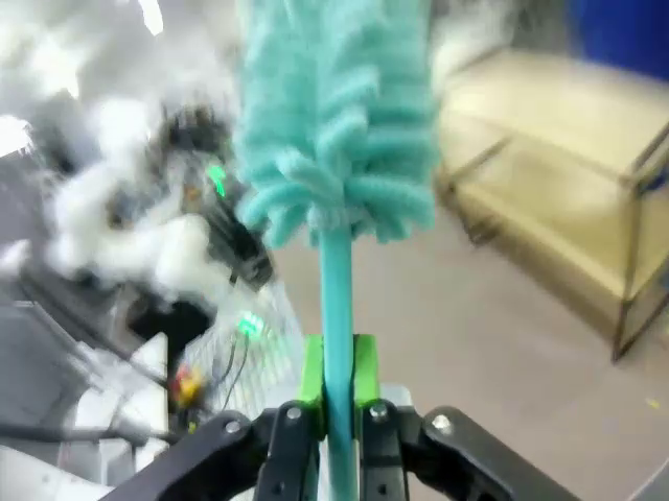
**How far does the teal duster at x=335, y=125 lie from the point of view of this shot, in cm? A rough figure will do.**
~12 cm

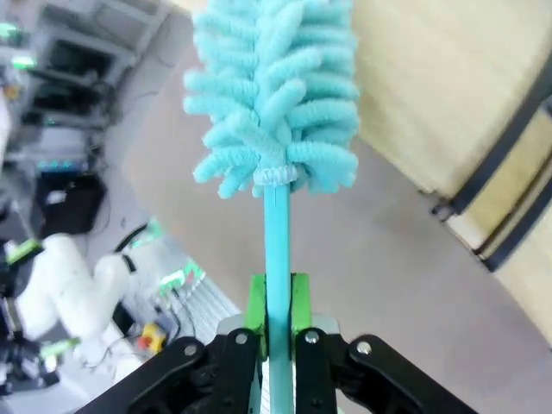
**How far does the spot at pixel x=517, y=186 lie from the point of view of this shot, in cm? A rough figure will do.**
~14 cm

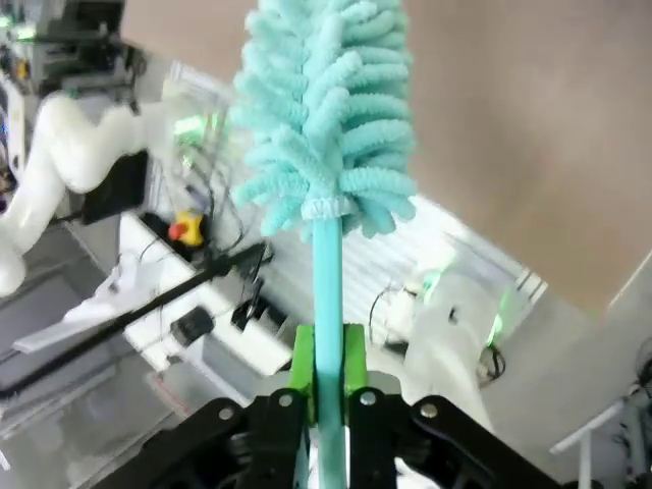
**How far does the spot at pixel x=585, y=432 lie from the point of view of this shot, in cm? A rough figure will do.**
~133 cm

